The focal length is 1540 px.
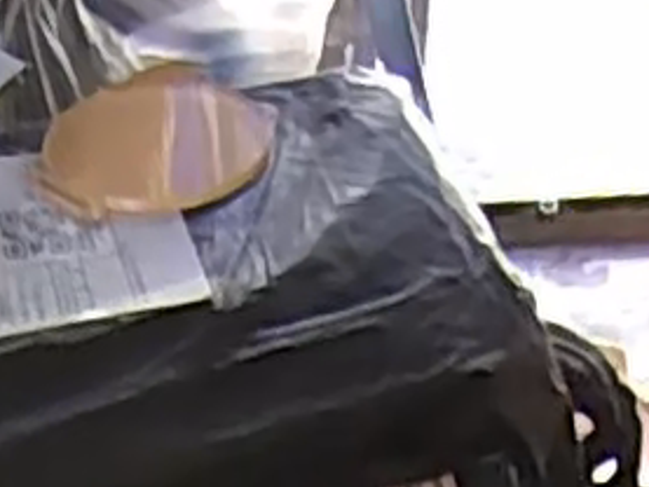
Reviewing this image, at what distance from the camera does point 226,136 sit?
0.512 meters

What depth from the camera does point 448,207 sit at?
482mm

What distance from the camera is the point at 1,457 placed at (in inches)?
15.93

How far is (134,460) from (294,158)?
131mm

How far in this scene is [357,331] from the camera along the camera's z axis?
17.40 inches

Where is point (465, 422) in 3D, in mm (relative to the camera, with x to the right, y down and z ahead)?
(39, 50, 444)

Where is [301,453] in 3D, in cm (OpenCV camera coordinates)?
(-0.7, 5.8, 43.3)

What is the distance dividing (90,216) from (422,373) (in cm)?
11.8

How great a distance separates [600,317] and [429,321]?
144.5 cm

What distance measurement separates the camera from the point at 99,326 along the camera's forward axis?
1.412ft

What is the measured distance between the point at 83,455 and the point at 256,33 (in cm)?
29.6

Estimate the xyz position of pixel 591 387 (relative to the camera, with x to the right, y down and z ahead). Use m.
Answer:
(0.118, 0.064, 0.712)

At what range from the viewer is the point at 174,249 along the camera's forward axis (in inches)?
18.23

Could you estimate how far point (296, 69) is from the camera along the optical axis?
2.237 feet

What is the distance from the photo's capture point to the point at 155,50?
0.660 meters

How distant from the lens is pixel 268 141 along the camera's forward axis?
0.521 m

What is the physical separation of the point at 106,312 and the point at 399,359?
0.083 meters

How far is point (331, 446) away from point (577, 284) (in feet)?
4.850
